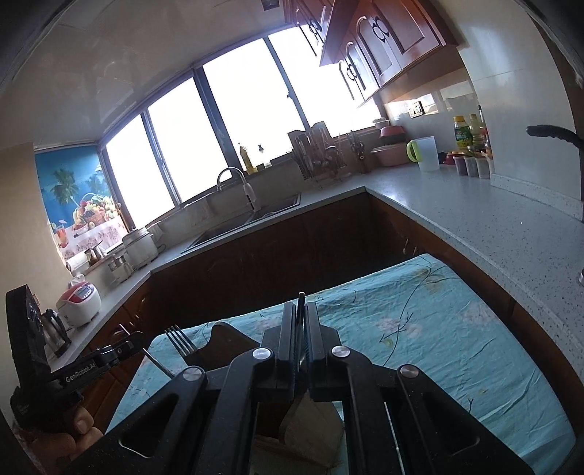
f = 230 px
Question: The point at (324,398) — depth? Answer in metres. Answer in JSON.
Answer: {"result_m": 0.06}

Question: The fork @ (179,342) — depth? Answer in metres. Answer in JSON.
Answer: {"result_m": 0.22}

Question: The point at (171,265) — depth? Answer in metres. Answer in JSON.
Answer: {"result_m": 1.25}

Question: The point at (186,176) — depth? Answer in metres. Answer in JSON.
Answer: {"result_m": 1.77}

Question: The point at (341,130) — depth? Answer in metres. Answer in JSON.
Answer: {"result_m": 1.55}

